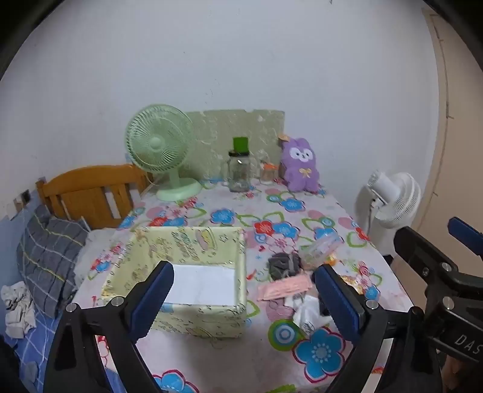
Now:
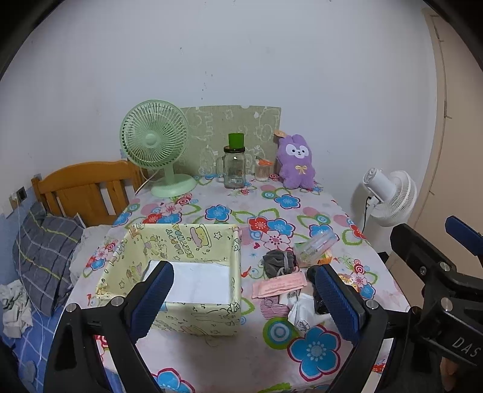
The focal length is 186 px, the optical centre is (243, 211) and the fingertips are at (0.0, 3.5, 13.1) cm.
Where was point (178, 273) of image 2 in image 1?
[183, 275]
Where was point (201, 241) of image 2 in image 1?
[207, 244]
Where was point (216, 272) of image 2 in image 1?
[222, 274]
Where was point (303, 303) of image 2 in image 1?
[308, 305]
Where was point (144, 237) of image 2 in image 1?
[150, 240]
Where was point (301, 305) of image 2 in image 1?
[306, 307]
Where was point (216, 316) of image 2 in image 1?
[222, 318]
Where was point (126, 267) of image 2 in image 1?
[132, 269]
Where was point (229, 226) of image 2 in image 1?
[235, 229]
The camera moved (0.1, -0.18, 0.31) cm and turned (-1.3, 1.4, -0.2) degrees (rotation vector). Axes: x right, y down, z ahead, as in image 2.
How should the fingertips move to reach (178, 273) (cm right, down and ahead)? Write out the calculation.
In image 1: (183, 275)
Lens distortion: small
Corrected for the turn = (183, 275) rotated by (1.3, -1.4, 0.2) degrees = (178, 271)
Parallax in y = 271 - 273 = -2 px, too small to triangulate
Depth by eye ≈ 32.1 cm
Right of the camera ≈ -12.2 cm
Down from the camera ≈ 11.6 cm
Offset = (right, down, depth) - fingertips = (-12.2, 11.6, 32.1) - (0.0, 3.5, 13.1) = (-12.2, 8.1, 19.0) cm
Would the fingertips close on that exact spot? no
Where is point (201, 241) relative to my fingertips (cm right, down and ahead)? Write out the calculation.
In image 1: (207, 244)
Lens distortion: small
Corrected for the turn = (207, 244) rotated by (1.3, -1.4, 0.2) degrees = (202, 240)
Parallax in x = 202 - 201 = 1 px, too small to triangulate
Depth by eye ≈ 31.4 cm
Right of the camera ≈ -7.2 cm
Down from the camera ≈ 5.3 cm
Offset = (right, down, depth) - fingertips = (-7.2, 5.3, 31.4) - (0.0, 3.5, 13.1) = (-7.2, 1.8, 18.3) cm
Would the fingertips close on that exact spot? no
